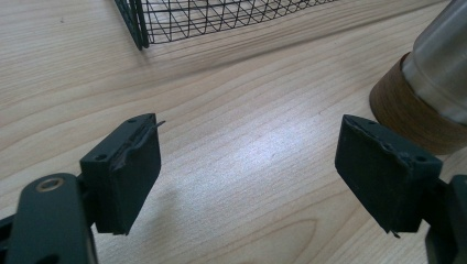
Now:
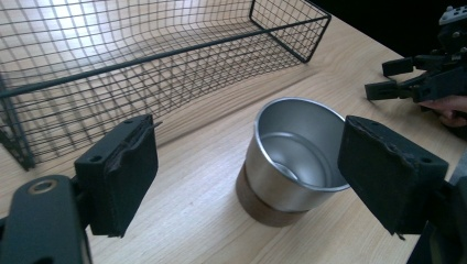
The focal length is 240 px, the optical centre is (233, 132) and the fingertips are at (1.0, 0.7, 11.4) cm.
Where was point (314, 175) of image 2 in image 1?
out of view
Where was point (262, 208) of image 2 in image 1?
[423, 113]
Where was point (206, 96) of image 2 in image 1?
[319, 7]
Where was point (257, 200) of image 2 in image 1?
[415, 99]
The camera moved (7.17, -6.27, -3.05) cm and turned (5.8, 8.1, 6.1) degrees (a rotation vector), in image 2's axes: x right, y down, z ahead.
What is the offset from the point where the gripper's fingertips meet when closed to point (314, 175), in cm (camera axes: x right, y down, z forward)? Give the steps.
In image 1: out of view, so can't triangulate
Depth by eye ≈ 21.6 cm
Right of the camera = (x − centre x) × depth / focal length = (314 − 233) × 21.6 / 240 = 7.3 cm
Down from the camera = (y − centre y) × depth / focal length = (175 − 132) × 21.6 / 240 = 3.9 cm
From the fingertips = (right, down, depth) − fingertips = (7.3, 3.9, 21.6) − (1.0, 0.7, 11.4) = (6.3, 3.2, 10.2) cm
If I closed now, would that point be between the fingertips? no
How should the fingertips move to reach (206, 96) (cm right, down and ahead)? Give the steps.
In image 1: (319, 7)
Lens distortion: small
Corrected for the turn = (319, 7) rotated by (-5.8, -8.1, -6.1) degrees = (268, 34)
Parallax in x = 268 − 206 = 62 px
Pixels from centre = 268 − 233 = 35 px
Depth = (focal length × move right − pixels from centre × move ahead) / parallax = (240 × 7.17 − 35 × (-3.05)) / 62 = (1720.8 − (-106.75)) / 62 = 1827.55 / 62 = 29.5 cm
Right of the camera = (x − centre x) × depth / focal length = (206 − 233) × 29.5 / 240 = -3.3 cm
Down from the camera = (y − centre y) × depth / focal length = (96 − 132) × 29.5 / 240 = -4.4 cm
From the fingertips = (right, down, depth) − fingertips = (-3.3, -4.4, 29.5) − (1.0, 0.7, 11.4) = (-4.3, -5.1, 18.1) cm
If I closed now, would that point be between the fingertips? no
